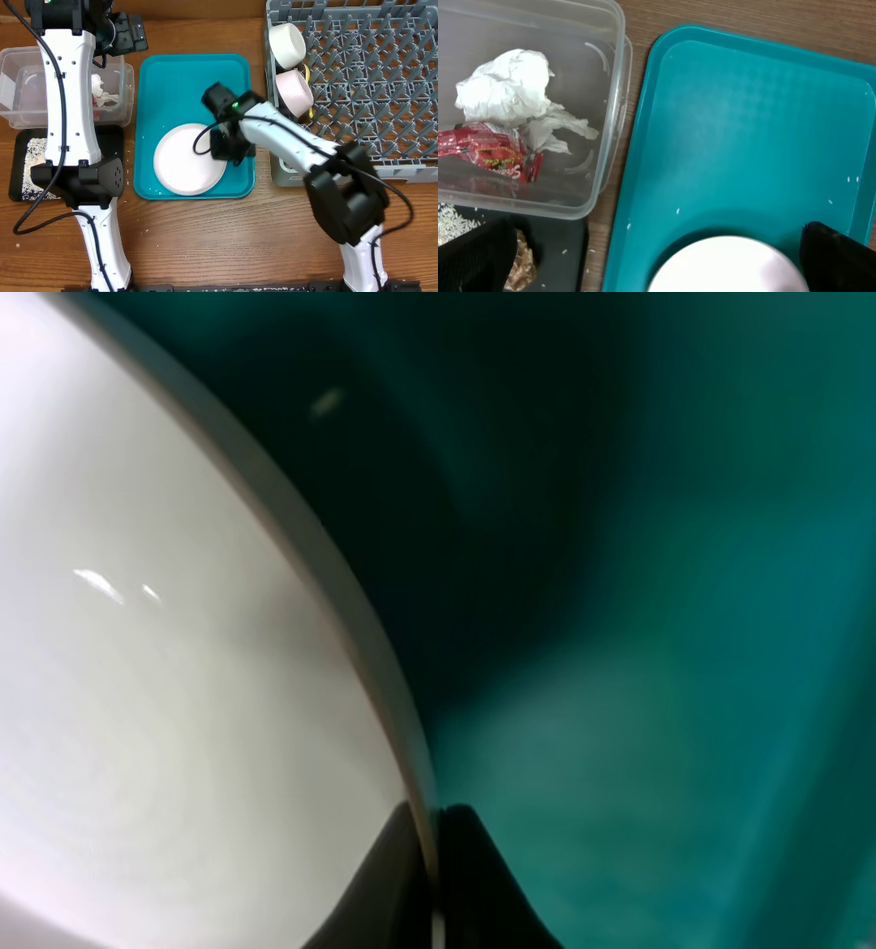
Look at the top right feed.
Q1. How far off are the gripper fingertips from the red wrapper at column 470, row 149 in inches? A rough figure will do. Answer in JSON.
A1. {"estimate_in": 11}

